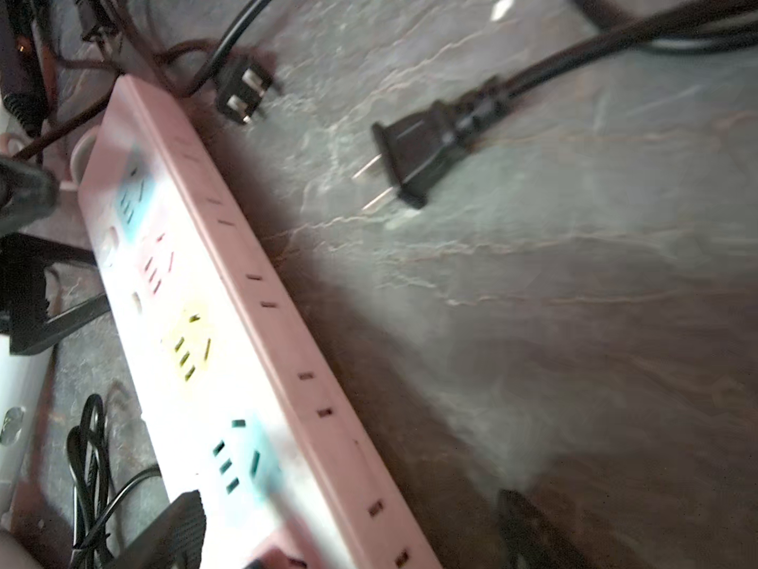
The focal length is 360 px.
If I tell the robot to shift its gripper leftward in the camera frame, will that help it reach the black plug at pixel (243, 81)? Return JSON. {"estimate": "yes"}
If you cropped rows off the top of the photo one at a time, which of the power strip at pixel (257, 432) or the black plug at pixel (243, 81) would disappear first? Return JSON. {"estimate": "the black plug"}
If the camera focused exactly on the black plug at pixel (243, 81), would the power strip at pixel (257, 432) be blurred because it lies in front of the focus or behind the focus? Return JSON. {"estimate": "in front of the focus"}
Rotate the picture 90 degrees anticlockwise: which edge, bottom or top, is the black plug at pixel (243, 81) now closer to? Return JSON. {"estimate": "bottom"}
